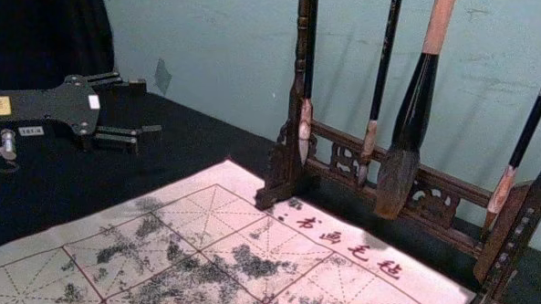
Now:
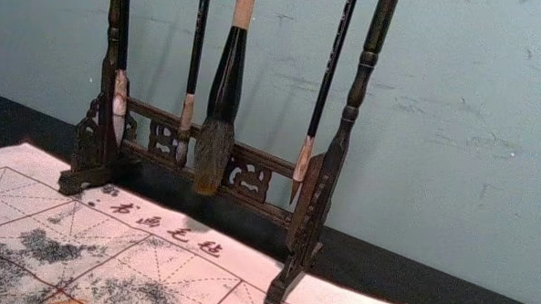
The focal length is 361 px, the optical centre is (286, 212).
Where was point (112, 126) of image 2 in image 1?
[298, 148]
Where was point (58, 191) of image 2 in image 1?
[255, 206]
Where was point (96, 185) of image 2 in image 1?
[283, 199]
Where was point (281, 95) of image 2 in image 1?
[467, 99]
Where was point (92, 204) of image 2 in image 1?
[282, 219]
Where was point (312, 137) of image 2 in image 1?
[515, 167]
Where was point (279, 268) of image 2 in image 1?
[464, 296]
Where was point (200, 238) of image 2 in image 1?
[379, 257]
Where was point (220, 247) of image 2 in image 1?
[399, 268]
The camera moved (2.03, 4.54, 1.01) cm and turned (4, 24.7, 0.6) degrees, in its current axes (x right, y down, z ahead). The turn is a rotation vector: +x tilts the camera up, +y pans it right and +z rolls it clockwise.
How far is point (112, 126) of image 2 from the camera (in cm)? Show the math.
Same point in image 1: (298, 148)
Lens distortion: small
Without the rotation = (298, 148) rotated by (-4, -24.7, -0.6) degrees = (134, 171)
Parallax in y = 171 - 126 = 45 px
Pixels from centre = 171 - 212 = -41 px
Depth = (focal length * move down - pixels from centre * move ahead) / parallax = (361 * 4.54 - (-41) * 1.01) / 45 = (1638.94 - (-41.41)) / 45 = 1680.35 / 45 = 37.3 cm
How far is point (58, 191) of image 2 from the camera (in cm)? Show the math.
Same point in image 1: (255, 206)
Lens distortion: small
Without the rotation = (255, 206) rotated by (-4, -24.7, -0.6) degrees = (81, 234)
Parallax in y = 234 - 191 = 43 px
Pixels from centre = 234 - 212 = 22 px
Depth = (focal length * move down - pixels from centre * move ahead) / parallax = (361 * 4.54 - 22 * 1.01) / 43 = (1638.94 - 22.22) / 43 = 1616.72 / 43 = 37.6 cm
